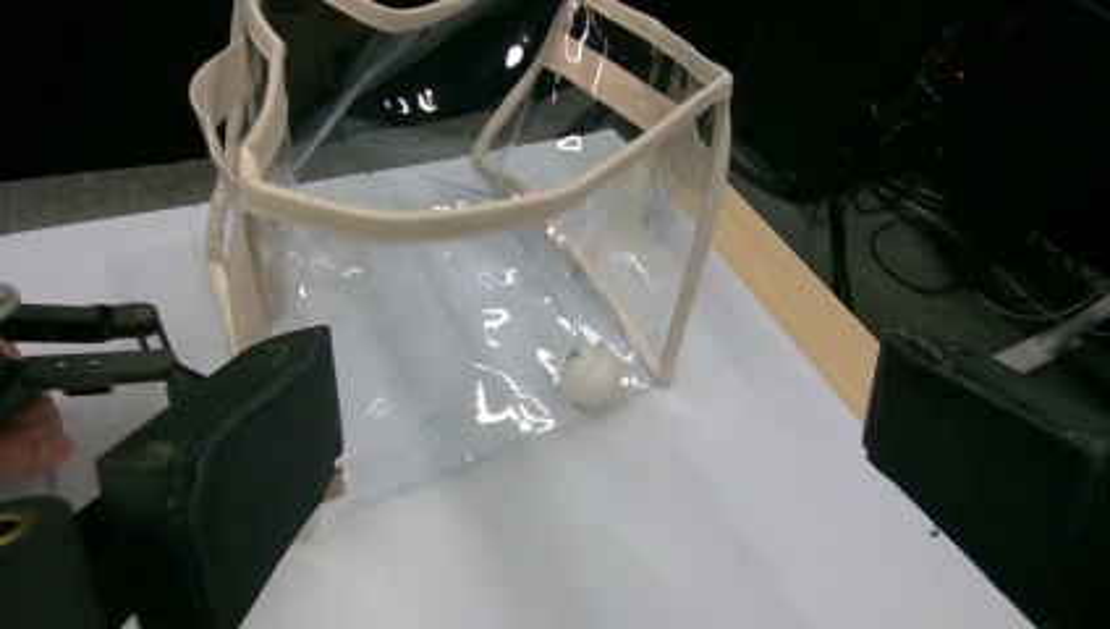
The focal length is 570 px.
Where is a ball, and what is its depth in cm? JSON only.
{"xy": [590, 381], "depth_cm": 35.4}
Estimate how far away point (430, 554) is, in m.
0.301
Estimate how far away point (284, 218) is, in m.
0.150
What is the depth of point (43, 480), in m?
0.275
